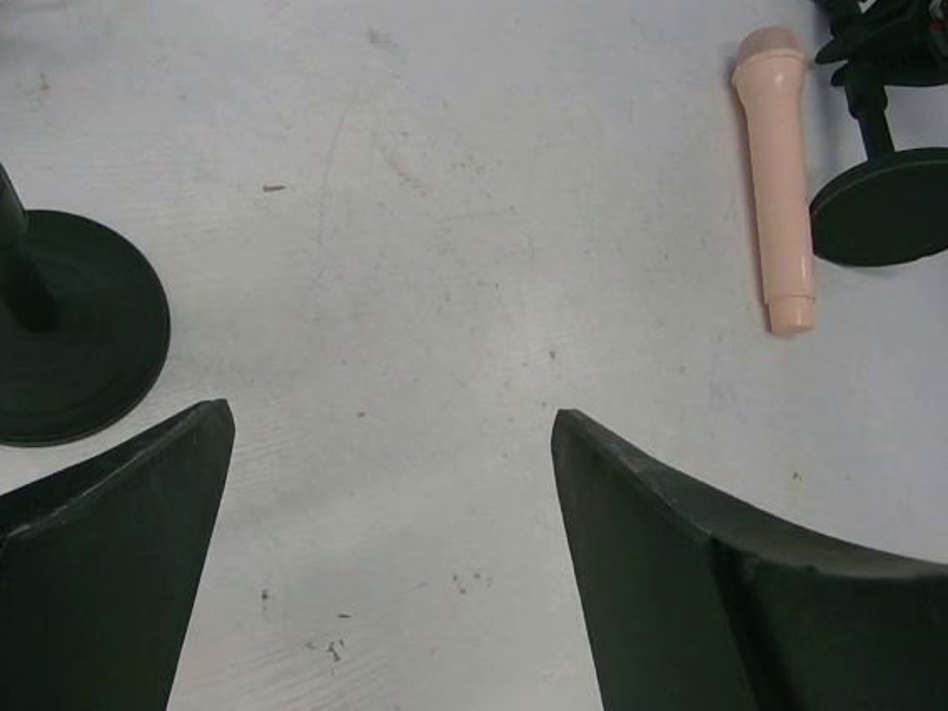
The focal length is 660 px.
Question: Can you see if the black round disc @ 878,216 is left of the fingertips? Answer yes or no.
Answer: no

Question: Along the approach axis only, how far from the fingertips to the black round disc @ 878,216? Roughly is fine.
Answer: 11 inches

